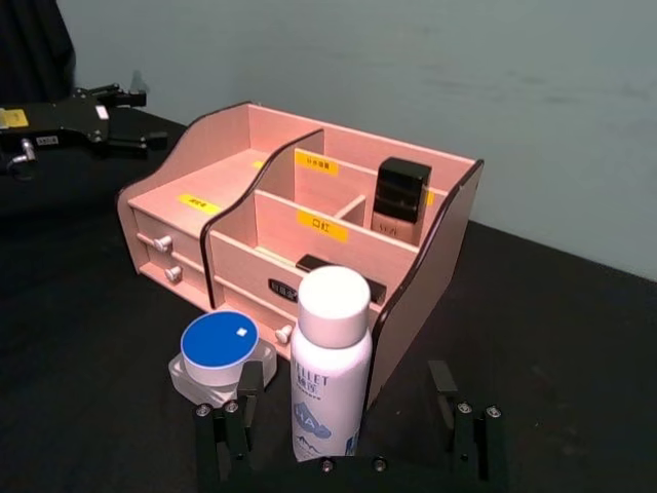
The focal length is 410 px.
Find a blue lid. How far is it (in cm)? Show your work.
Location: (222, 338)
Edges: (180, 343), (257, 335)
Size in the image = √((257 - 180)² + (343 - 335)²) = 77 px
True size ≈ 5.2 cm
Depth = focal length × true size / size in the image = 410 × 5.2 / 77 = 27.7 cm
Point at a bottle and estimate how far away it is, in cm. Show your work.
Location: (332, 339)
Edges: (292, 363), (369, 363)
Size in the image = 369 - 292 = 77 px
True size ≈ 4.0 cm
Depth = focal length × true size / size in the image = 410 × 4.0 / 77 = 21.3 cm
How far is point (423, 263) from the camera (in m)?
0.282
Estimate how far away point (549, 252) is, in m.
0.477
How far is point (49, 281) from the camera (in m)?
0.403
